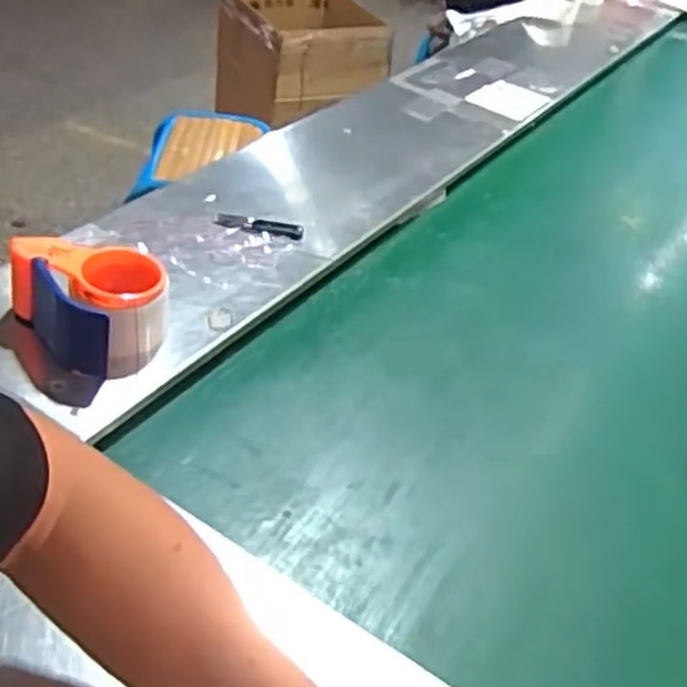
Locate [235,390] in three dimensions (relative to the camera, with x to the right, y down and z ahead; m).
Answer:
(-0.103, 0.045, 0.783)

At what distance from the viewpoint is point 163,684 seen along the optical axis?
434 mm

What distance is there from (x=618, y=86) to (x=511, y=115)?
0.359 metres

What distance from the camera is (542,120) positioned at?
137.9 centimetres

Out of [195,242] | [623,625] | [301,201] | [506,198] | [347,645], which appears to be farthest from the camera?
[506,198]

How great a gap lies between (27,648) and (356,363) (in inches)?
16.60

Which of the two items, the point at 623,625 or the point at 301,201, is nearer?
the point at 623,625

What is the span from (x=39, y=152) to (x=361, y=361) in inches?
79.36

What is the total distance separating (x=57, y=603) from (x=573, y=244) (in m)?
0.851

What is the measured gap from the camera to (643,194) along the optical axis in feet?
4.068

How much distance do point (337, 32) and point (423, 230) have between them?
1227 millimetres

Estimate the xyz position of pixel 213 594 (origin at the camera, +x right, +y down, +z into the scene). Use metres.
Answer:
(-0.069, 0.133, 0.432)

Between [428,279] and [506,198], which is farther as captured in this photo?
[506,198]

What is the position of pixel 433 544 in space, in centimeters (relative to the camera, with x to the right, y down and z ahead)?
(7.4, 16.6, 68.1)

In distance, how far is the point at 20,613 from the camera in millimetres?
546

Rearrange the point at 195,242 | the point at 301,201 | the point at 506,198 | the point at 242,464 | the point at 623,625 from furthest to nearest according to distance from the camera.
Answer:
1. the point at 506,198
2. the point at 301,201
3. the point at 195,242
4. the point at 242,464
5. the point at 623,625

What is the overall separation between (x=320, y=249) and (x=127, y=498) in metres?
0.560

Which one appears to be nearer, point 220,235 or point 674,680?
point 674,680

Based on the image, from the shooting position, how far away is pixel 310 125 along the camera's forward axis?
119.6cm

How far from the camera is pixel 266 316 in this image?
85.6 cm

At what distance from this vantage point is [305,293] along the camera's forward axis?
0.901 metres

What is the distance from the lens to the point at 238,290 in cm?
86.9

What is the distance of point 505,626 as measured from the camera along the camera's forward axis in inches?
24.50
